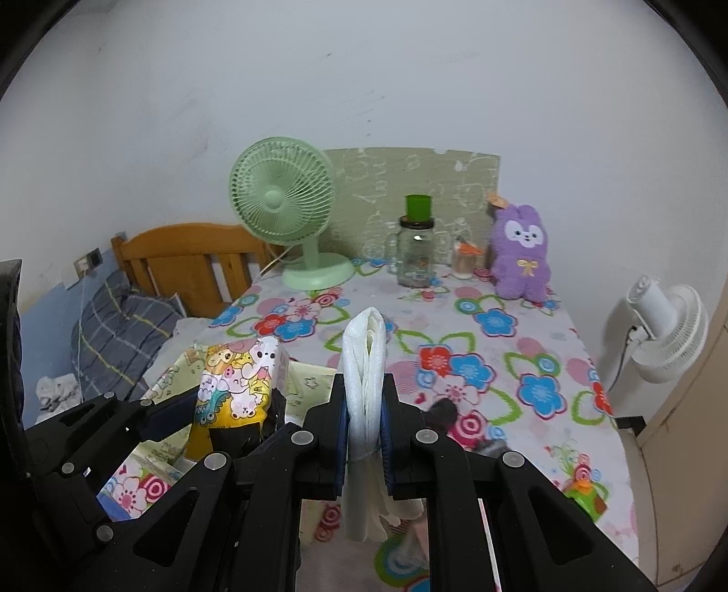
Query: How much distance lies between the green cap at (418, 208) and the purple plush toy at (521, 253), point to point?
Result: ~23.1 cm.
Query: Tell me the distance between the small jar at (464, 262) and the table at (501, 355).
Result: ~26.0 cm.
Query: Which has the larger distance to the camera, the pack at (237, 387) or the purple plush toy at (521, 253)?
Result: The purple plush toy.
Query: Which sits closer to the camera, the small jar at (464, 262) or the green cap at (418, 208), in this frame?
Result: The green cap.
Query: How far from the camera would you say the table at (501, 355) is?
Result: ~39.3 cm.
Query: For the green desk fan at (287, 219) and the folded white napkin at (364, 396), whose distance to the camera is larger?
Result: The green desk fan.
